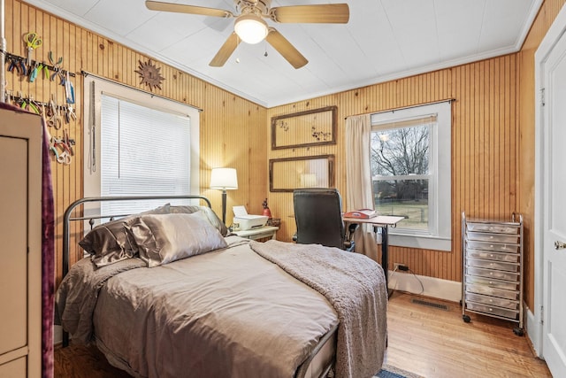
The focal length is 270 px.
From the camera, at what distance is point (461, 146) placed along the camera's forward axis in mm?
2986

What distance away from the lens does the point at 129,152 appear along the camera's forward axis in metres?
2.66

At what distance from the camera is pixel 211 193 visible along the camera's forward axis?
3.50 metres

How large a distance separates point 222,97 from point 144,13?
1.50 m

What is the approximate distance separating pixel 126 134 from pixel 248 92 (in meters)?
1.92

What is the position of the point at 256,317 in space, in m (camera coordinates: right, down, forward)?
(-0.11, 0.52, 1.09)

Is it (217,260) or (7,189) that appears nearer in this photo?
(7,189)

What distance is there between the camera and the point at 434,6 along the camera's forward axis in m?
2.11

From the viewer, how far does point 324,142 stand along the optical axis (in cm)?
393

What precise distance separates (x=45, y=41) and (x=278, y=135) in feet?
9.58

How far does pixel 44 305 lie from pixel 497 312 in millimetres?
3191

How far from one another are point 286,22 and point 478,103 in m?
2.36

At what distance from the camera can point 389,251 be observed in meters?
3.41

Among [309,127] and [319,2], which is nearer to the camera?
[319,2]

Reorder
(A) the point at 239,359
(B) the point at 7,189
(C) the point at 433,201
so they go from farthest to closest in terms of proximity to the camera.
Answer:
(C) the point at 433,201
(A) the point at 239,359
(B) the point at 7,189

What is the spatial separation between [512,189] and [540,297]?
115 cm

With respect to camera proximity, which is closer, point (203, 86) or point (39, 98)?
point (39, 98)

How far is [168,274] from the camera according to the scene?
1.66 metres

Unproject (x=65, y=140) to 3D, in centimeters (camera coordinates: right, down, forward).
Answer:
(-180, -40, 221)

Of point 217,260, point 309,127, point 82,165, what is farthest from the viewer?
point 309,127

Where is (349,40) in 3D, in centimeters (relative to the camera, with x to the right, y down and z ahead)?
(64, -143, 256)

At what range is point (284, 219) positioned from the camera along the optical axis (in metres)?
4.29

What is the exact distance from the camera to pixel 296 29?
7.79 feet
